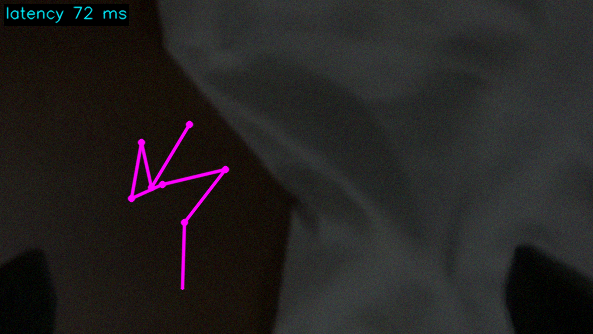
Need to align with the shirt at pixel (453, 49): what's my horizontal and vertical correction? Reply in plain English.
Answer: 65mm right and 4mm up, roughly.
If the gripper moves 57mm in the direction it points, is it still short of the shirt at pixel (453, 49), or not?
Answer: Yes.
